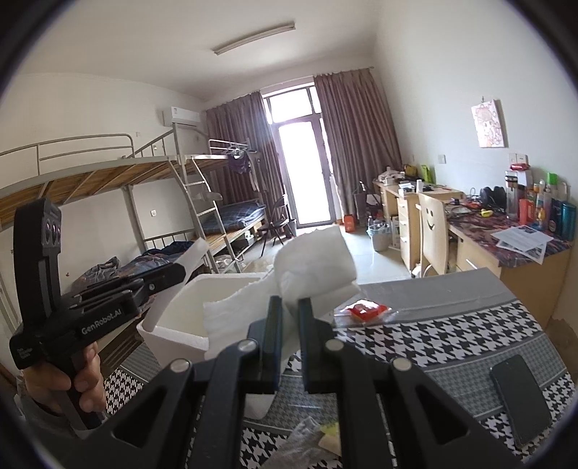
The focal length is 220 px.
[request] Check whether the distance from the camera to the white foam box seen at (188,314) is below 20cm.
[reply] no
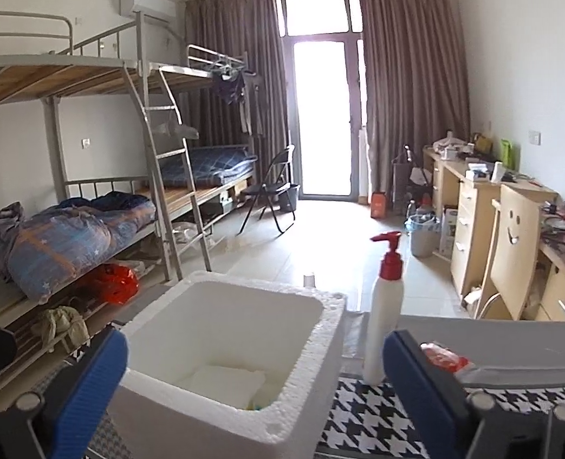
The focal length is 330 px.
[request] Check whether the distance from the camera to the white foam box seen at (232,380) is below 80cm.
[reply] yes
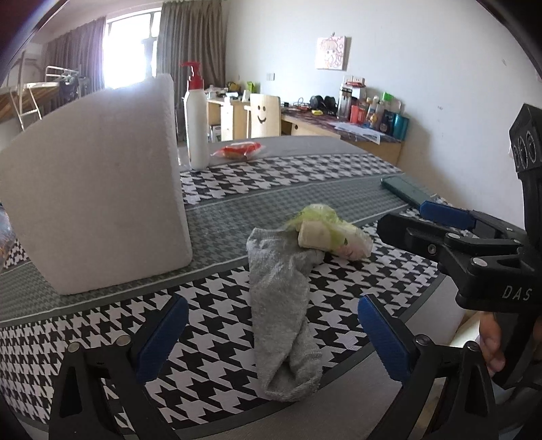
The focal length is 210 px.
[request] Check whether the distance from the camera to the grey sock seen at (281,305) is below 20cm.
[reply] yes
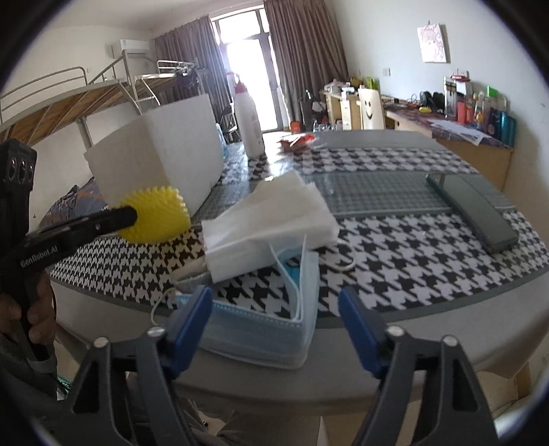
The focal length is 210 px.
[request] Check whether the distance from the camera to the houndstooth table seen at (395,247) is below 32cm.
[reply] yes
